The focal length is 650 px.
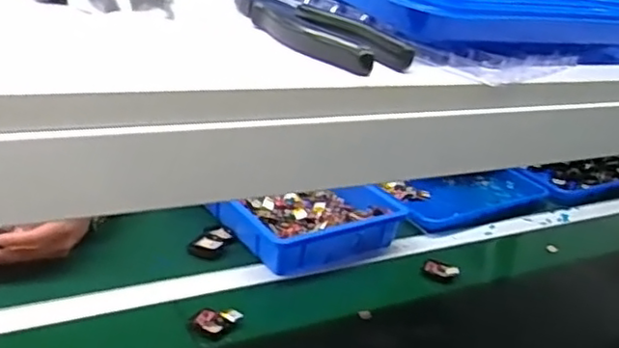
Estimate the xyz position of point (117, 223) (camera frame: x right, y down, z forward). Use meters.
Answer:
(-0.271, 0.070, 0.931)

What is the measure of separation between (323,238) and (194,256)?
18.3cm

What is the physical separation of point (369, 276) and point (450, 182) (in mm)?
364

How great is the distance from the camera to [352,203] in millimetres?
1064

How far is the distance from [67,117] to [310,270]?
2.191 feet

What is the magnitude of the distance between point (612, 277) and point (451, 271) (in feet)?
2.88

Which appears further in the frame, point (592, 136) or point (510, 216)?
point (510, 216)

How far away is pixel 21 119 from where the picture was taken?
0.26m

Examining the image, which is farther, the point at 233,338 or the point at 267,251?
the point at 267,251

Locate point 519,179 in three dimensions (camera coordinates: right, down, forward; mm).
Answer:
(417, 11, 1270)

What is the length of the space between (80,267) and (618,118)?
700 mm

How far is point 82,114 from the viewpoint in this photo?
0.893 feet

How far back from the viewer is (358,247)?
957mm

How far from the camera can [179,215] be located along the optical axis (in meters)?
0.97

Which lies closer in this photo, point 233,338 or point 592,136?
point 592,136

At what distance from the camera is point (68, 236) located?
2.758 ft

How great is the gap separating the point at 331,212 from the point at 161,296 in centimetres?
32.1

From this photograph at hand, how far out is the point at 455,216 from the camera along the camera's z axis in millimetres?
1104

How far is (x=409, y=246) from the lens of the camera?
1008 millimetres

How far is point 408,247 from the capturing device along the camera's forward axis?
1.00 metres

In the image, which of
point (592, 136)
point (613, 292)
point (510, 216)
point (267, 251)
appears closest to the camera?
point (592, 136)

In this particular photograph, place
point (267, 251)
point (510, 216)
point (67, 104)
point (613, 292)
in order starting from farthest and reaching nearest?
point (613, 292) → point (510, 216) → point (267, 251) → point (67, 104)

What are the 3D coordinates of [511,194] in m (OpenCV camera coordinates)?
(0.379, 0.038, 1.199)
